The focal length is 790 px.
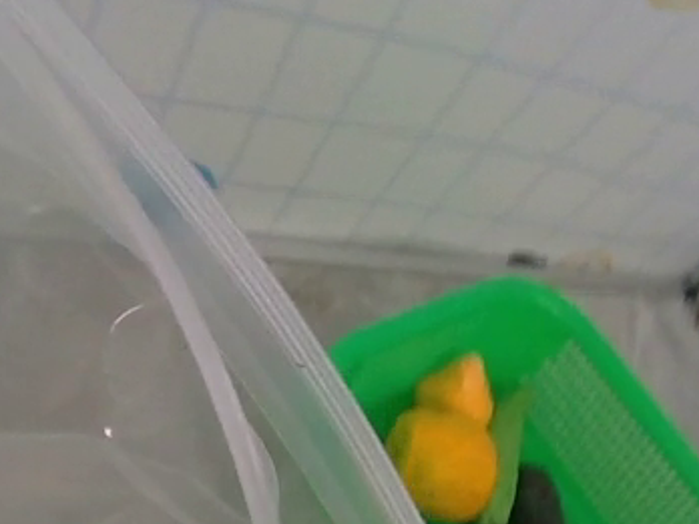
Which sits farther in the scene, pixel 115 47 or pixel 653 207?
pixel 653 207

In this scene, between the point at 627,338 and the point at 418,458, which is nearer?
the point at 418,458

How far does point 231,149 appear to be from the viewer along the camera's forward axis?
0.593 metres

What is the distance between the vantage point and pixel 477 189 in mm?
706

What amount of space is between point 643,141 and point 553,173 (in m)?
0.079

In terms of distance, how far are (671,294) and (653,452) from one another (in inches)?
14.11

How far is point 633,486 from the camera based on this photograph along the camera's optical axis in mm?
589

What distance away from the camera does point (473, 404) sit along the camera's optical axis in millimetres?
562

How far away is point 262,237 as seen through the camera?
2.193ft

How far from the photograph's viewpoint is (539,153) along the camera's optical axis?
2.249ft

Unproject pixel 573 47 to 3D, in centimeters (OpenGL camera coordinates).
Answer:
(16.0, 15.3, -59.6)

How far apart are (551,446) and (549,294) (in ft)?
0.404

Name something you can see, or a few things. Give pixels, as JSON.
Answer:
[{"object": "whitish zipper", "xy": [244, 446]}]

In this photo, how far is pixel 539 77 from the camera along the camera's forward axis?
2.008 feet

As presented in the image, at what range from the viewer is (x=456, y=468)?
1.656 feet

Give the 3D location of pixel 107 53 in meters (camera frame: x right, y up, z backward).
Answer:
(-0.153, 0.131, -0.497)

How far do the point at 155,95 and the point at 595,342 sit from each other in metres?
0.364

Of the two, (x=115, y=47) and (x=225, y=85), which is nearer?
(x=115, y=47)
